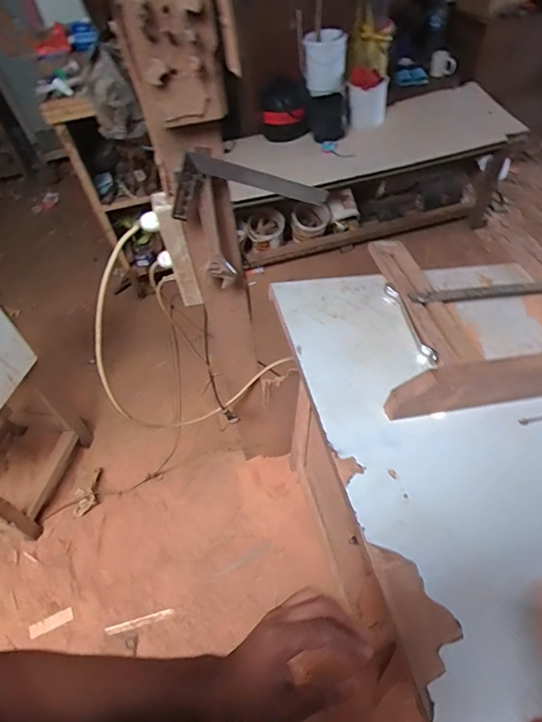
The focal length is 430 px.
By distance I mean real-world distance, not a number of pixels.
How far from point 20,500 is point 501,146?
2409 millimetres

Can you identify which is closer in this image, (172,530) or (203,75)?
(203,75)

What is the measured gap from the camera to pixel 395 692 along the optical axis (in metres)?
1.065

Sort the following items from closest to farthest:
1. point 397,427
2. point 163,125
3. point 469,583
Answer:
1. point 469,583
2. point 163,125
3. point 397,427

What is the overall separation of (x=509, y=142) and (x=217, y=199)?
173.9 centimetres

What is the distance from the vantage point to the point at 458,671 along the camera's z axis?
0.481 m

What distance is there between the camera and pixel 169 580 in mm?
1337

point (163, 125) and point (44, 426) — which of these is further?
point (44, 426)

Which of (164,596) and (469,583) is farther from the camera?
(164,596)

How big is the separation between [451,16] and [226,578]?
2.530m

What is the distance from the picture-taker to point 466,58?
80.14 inches

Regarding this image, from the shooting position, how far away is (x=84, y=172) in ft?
5.368

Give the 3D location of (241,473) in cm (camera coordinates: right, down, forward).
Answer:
(-10.2, 39.8, 153.2)

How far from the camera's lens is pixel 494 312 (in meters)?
0.865

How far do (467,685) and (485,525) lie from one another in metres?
0.193

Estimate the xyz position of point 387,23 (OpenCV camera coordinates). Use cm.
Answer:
(49.2, -142.5, 183.8)

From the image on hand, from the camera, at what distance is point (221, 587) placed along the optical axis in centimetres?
129.7

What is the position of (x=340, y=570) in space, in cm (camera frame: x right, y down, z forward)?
(17.5, 52.6, 109.2)

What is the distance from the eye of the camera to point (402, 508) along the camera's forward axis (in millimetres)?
594

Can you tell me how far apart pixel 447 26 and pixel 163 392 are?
216.0cm

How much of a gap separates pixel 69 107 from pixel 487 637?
5.400 feet

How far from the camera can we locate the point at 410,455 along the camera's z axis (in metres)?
0.653

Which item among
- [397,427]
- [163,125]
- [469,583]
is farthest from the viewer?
[397,427]
